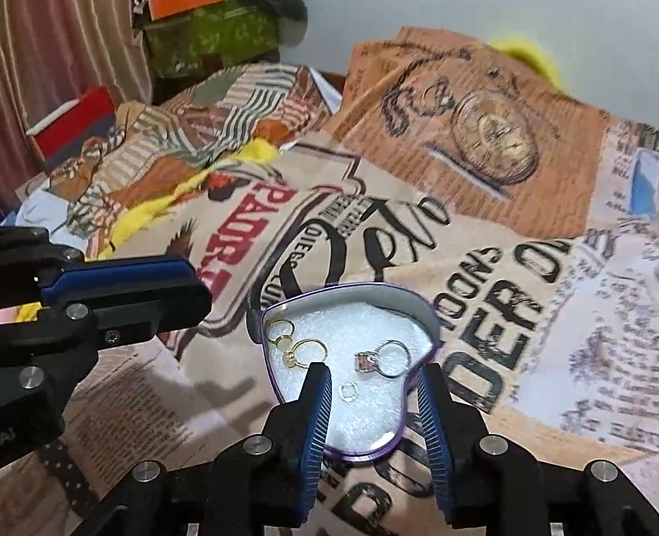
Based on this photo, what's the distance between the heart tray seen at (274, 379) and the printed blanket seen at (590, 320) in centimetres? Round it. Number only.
22
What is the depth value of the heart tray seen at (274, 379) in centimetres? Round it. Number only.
19
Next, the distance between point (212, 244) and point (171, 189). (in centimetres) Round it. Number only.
43
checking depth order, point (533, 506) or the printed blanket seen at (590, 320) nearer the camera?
point (533, 506)
